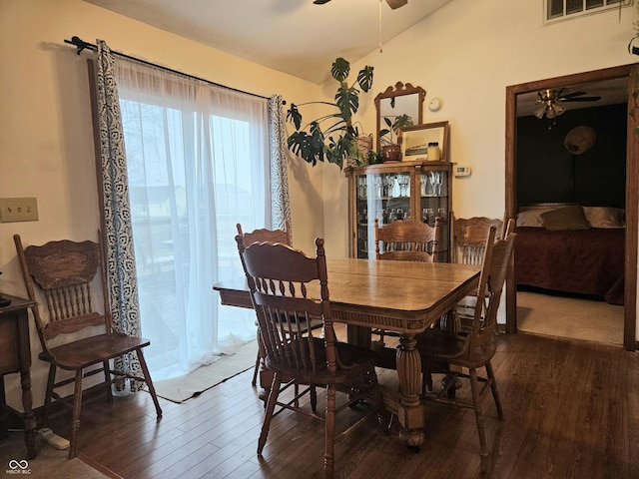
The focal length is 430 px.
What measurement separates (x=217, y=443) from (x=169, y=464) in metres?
0.24

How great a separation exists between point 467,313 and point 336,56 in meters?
2.74

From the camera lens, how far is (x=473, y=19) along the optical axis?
3.70 metres

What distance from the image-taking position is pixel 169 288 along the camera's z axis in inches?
118

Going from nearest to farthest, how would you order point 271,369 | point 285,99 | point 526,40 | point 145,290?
point 271,369, point 145,290, point 526,40, point 285,99

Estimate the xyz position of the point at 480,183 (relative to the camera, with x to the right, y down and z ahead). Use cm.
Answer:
(144, -50, 380)

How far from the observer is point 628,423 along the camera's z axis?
215 centimetres

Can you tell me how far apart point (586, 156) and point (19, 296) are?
6.85 m

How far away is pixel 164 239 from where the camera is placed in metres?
2.95

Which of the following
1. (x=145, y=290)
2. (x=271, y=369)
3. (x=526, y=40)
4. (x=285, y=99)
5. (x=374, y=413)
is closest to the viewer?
(x=271, y=369)

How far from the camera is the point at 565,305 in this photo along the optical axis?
442 cm

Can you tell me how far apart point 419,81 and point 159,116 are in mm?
2429

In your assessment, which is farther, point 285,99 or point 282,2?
point 285,99

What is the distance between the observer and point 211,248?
332 cm

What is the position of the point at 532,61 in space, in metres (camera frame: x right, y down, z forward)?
(1.74, -1.46, 3.48)

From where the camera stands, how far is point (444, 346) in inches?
81.5

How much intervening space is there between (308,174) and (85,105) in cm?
238

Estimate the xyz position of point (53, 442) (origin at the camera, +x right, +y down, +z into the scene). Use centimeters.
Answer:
(-131, 100, 210)

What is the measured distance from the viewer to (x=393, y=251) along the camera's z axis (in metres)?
3.06

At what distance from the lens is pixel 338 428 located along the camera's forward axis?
2.19 metres

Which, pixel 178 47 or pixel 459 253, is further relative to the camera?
pixel 459 253

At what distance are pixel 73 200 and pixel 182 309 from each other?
40.6 inches
